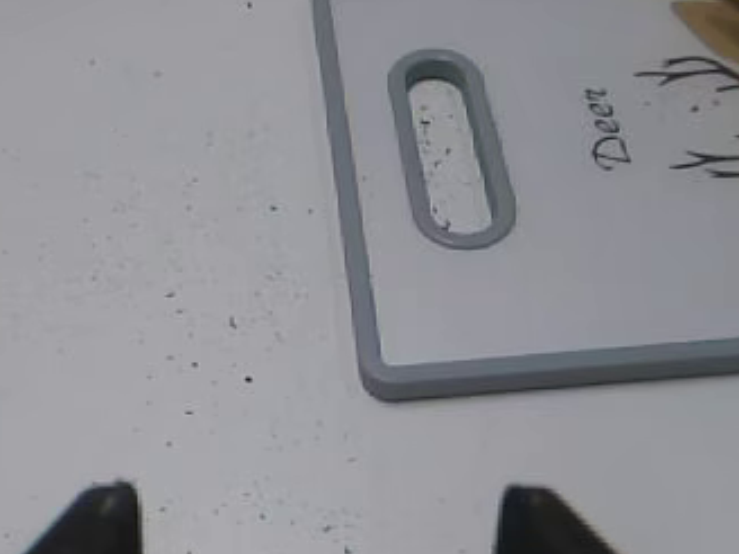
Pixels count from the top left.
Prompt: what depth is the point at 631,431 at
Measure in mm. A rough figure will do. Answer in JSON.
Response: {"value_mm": 380}

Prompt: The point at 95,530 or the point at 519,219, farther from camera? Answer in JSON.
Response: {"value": "point at 519,219"}

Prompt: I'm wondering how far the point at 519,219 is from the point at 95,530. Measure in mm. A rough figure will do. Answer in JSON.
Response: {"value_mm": 333}

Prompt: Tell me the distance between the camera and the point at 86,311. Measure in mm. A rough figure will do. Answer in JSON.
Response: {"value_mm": 413}

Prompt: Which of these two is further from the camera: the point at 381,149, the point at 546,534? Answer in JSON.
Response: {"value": "point at 381,149"}

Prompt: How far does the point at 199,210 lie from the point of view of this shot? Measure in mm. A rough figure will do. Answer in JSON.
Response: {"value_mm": 443}

